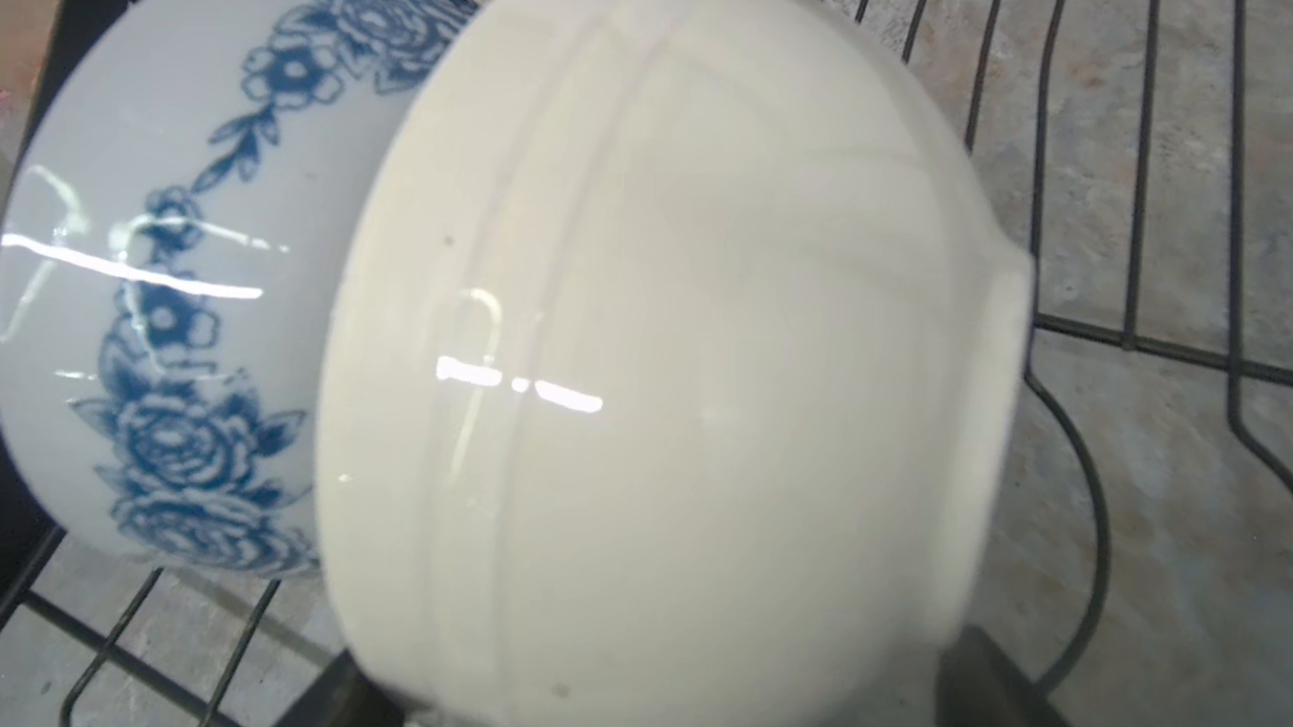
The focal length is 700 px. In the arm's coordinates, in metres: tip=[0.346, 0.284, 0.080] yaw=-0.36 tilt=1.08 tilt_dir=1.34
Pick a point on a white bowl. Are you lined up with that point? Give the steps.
White bowl: at (201, 162)
Going straight down, the gripper lands at: (659, 667)
Offset right in the image ≈ -0.047 m
Offset up in the image ≈ 0.049 m
Image right, in the arm's axes = (cos(yaw), sin(yaw)) = (cos(-0.36), sin(-0.36)) = (0.936, -0.352)
Image up, in the arm's axes = (-sin(yaw), cos(yaw)) = (0.352, 0.936)
Move = offset right × image right + offset up × image up = -0.047 × (0.936, -0.352) + 0.049 × (0.352, 0.936) = (-0.027, 0.062) m
Goal = tip + move = (0.346, 0.284) + (-0.027, 0.062) = (0.319, 0.346) m
Distance to move = √((-0.027)² + 0.062²) = 0.068 m
Lined up (within 0.02 m)? 0.068 ≥ 0.02, so no
